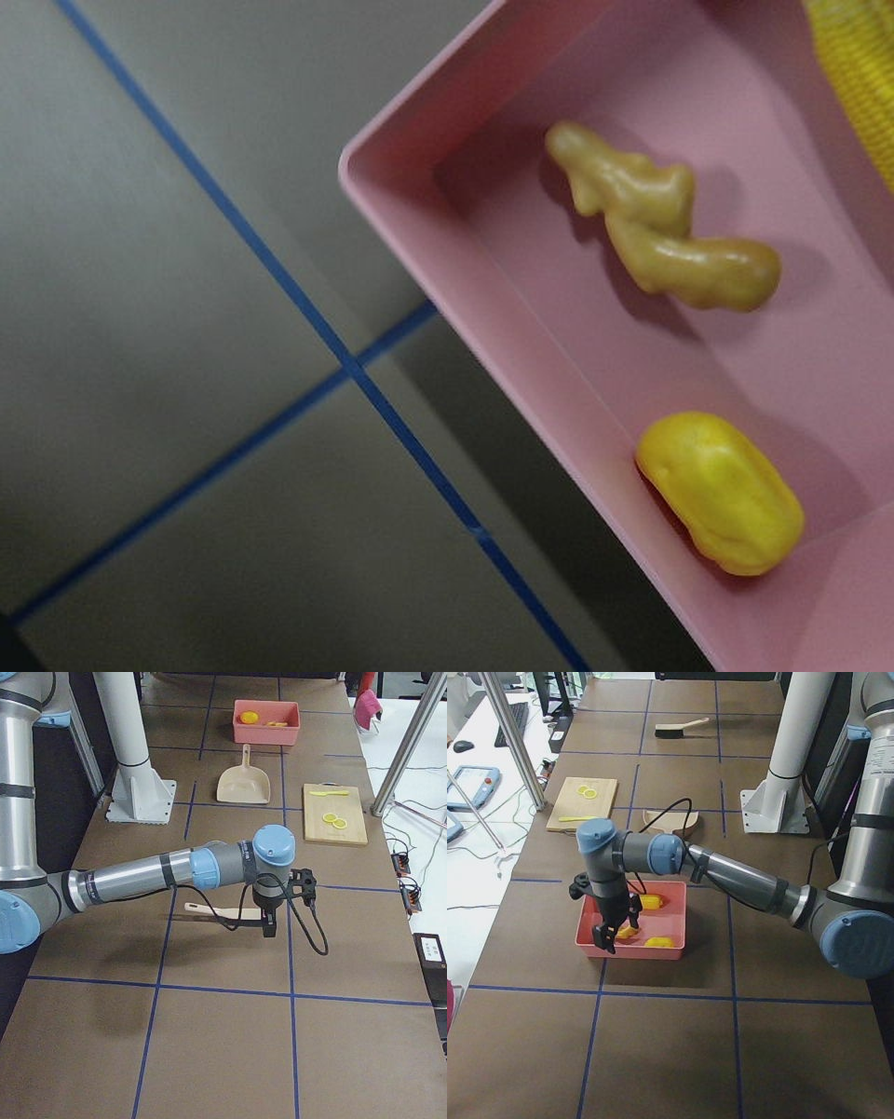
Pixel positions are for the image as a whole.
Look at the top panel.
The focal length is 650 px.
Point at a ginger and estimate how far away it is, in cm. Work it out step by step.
Location: (663, 240)
Opposite edges: (555, 125), (750, 310)
Size in the image = sqrt((750 - 555)**2 + (310 - 125)**2) = 269 px
Real size ~ 13.7 cm
Depth = focal length * real size / size in the image = 650 * 13.7 / 269 = 33.1 cm
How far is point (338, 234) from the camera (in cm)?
39.7
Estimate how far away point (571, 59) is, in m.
0.34
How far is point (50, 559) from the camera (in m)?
0.52
